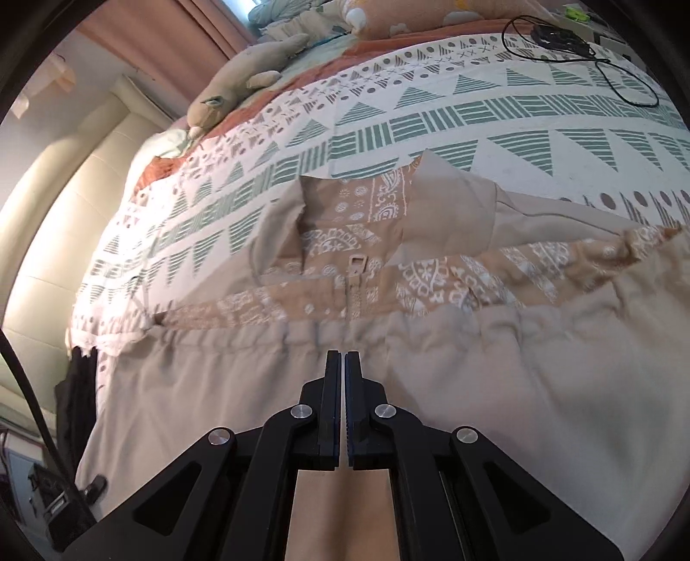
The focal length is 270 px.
Please give distance of pixel (186, 229) from pixel (183, 92). Answer in cm. Tell me briefly.

115.6 centimetres or so.

Tell me if pixel (170, 172) is farther away than pixel (186, 229).

yep

Depth estimate for pixel (382, 432), please. Answer in cm. Tell me briefly.

7.2 centimetres.

